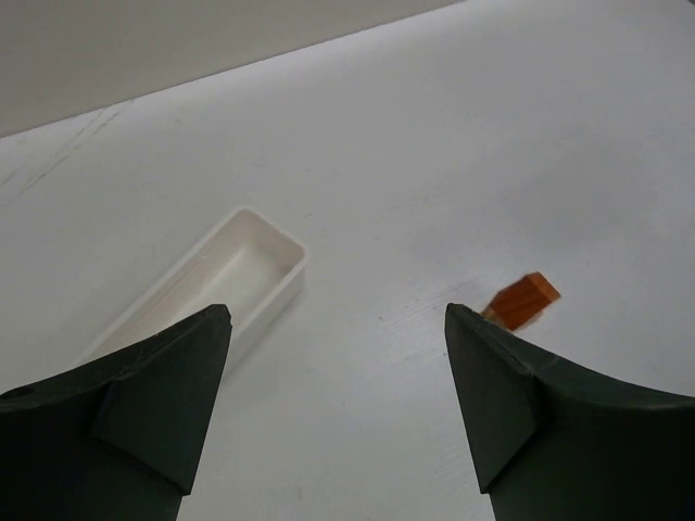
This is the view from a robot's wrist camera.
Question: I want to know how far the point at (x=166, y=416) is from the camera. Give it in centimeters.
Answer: 10.0 cm.

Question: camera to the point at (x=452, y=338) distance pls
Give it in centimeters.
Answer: 13.5 cm.

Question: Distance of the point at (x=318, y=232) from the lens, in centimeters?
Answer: 48.4 cm.

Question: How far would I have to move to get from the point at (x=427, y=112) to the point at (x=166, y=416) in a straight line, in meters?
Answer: 0.543 m.

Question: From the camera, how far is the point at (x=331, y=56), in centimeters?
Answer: 61.0 cm.

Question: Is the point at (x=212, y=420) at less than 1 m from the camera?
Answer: Yes.

